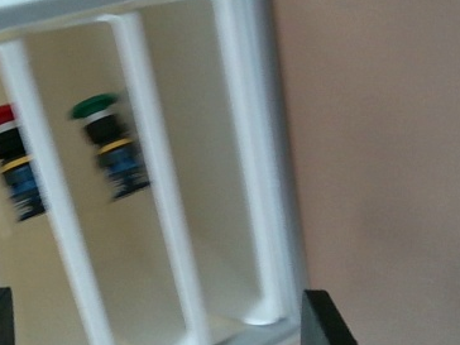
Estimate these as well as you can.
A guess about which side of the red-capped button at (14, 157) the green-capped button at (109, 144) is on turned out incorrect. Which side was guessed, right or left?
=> left
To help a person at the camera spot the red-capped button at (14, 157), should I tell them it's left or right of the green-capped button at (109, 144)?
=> left
